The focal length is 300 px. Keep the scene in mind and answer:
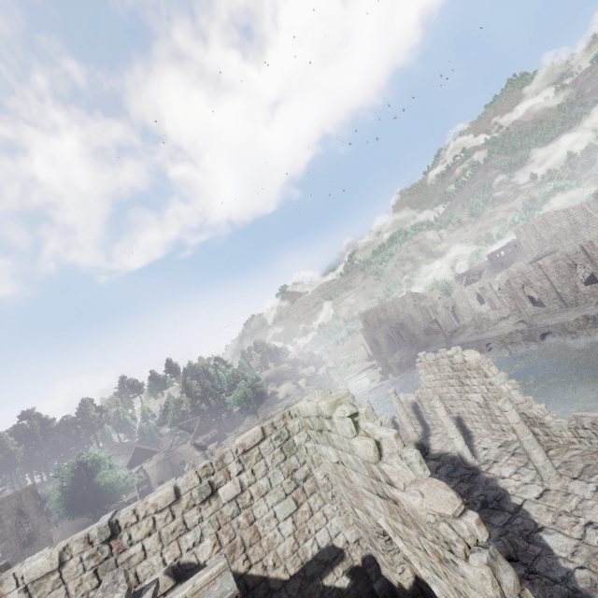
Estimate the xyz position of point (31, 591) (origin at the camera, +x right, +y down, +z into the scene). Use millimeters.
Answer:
(-5837, 6387, 6520)

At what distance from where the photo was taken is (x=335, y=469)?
317 inches

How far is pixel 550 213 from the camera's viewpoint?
171ft

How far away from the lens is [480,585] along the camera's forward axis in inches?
167

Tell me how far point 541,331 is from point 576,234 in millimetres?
27610

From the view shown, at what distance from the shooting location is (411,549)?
19.0 ft

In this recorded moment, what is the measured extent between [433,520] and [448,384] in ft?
45.2

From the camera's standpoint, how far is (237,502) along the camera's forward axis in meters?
8.17

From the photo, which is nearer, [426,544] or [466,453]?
[426,544]

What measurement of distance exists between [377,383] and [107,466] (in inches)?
1780

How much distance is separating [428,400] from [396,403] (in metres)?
2.88

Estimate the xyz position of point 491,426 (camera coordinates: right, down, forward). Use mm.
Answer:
(9959, 6615, 15508)

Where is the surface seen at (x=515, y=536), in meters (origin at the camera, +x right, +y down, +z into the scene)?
(7.01, 7.70, 9.69)

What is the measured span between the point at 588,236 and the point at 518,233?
18.1 meters

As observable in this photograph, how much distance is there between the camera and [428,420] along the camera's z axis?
64.6ft

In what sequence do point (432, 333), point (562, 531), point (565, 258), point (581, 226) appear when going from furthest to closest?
point (432, 333)
point (581, 226)
point (565, 258)
point (562, 531)

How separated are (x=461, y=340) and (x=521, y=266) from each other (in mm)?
20142

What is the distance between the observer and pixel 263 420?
2741cm

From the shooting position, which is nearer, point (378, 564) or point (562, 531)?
point (378, 564)

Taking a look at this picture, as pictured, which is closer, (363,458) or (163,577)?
(363,458)

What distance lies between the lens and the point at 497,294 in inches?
2045

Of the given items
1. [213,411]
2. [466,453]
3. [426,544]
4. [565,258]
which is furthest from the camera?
[213,411]

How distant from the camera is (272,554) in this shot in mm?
8016
